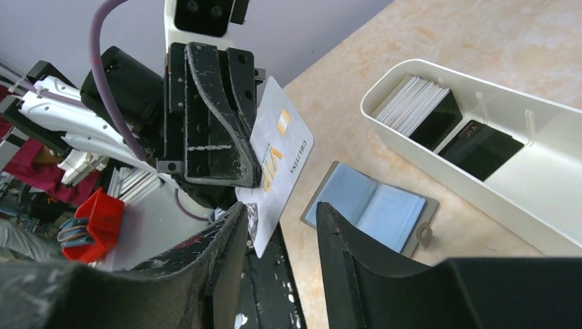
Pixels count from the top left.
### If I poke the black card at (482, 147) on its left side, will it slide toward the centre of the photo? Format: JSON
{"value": "no"}

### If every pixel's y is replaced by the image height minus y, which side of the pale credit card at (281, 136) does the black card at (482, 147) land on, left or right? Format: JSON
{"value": "right"}

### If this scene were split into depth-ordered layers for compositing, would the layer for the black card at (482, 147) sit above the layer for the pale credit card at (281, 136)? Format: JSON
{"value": "no"}

